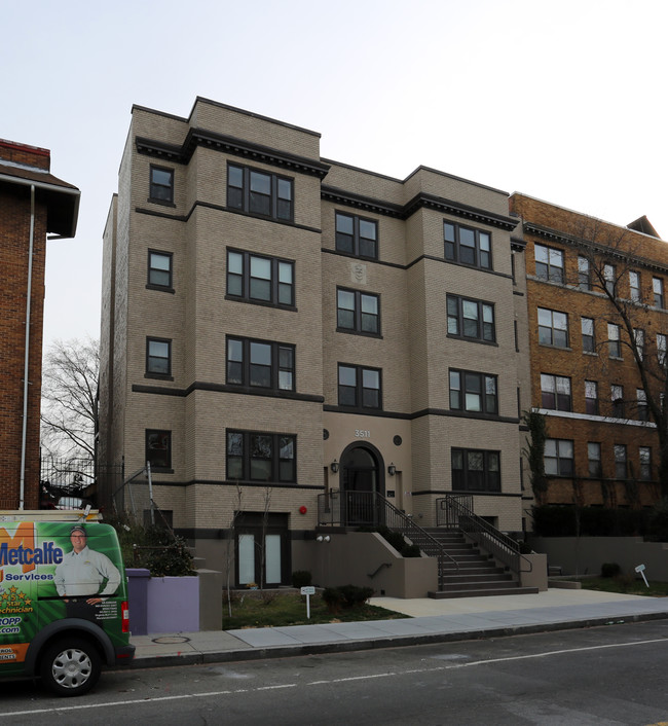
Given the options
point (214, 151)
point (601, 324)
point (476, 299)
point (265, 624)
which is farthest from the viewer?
point (601, 324)

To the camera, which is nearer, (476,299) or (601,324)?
(476,299)

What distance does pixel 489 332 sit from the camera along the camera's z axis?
30.5 metres

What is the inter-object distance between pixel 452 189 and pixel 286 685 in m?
23.3

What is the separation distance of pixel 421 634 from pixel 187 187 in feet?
55.7

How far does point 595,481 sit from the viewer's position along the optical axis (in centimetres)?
3466

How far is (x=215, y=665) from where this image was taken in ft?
41.2

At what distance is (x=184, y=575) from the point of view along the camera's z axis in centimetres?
1566

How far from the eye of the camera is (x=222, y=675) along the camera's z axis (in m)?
11.7

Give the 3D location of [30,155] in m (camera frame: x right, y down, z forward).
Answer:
(-8.64, -5.89, 22.30)

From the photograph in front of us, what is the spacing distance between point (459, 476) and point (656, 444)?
14076 millimetres

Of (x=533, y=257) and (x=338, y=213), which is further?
(x=533, y=257)

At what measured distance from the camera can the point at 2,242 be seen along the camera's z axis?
21172mm

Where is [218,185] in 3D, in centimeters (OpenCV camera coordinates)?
(-374, -573, 2534)

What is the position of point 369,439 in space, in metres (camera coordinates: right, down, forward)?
(1.26, 2.72, 27.89)

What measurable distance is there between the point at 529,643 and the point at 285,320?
554 inches

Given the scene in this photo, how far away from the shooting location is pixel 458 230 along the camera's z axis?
3031 cm

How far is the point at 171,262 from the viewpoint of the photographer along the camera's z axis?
2561 cm

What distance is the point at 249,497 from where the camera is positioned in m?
24.1

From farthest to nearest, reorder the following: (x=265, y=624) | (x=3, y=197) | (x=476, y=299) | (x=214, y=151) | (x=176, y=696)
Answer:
(x=476, y=299) → (x=214, y=151) → (x=3, y=197) → (x=265, y=624) → (x=176, y=696)

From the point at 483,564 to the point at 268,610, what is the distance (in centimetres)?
863

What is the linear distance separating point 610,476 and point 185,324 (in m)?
20.9
